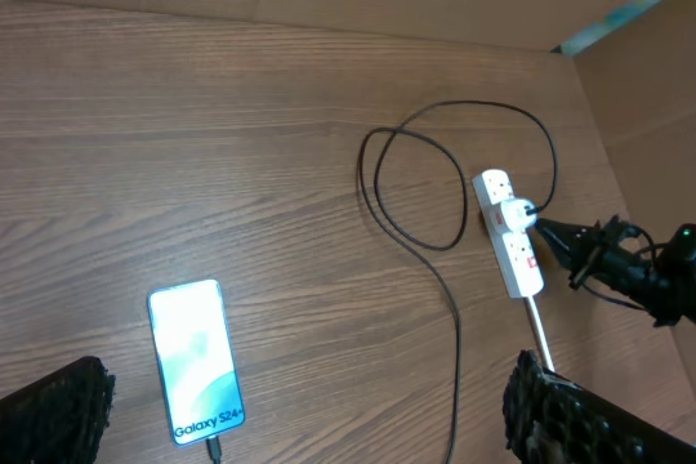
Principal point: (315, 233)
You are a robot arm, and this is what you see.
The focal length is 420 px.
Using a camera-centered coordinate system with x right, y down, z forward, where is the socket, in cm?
28.5, -3.7, 63.1

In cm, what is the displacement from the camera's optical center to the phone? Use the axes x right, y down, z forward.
-13.1, 11.3, 44.4

